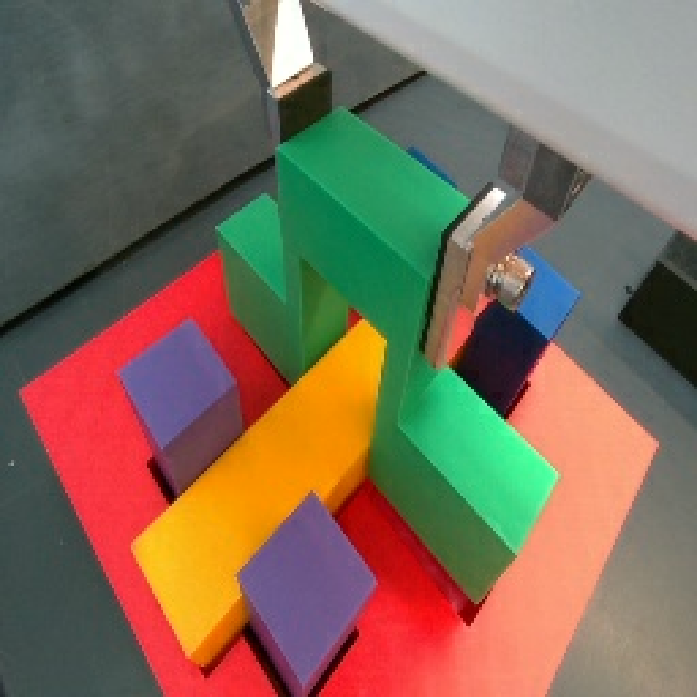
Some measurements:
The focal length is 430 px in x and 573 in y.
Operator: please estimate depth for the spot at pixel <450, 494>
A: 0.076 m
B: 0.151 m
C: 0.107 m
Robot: B
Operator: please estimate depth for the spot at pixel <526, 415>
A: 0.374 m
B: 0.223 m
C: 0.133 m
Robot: B
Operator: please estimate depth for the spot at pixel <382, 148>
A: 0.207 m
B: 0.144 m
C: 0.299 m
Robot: B
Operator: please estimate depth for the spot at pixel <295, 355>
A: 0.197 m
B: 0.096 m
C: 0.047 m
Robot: A
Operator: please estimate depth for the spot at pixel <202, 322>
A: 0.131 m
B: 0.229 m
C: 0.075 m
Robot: B
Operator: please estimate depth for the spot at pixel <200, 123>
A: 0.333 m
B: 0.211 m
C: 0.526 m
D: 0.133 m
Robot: A
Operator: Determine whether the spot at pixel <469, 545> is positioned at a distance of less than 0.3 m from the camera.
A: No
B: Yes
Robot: B
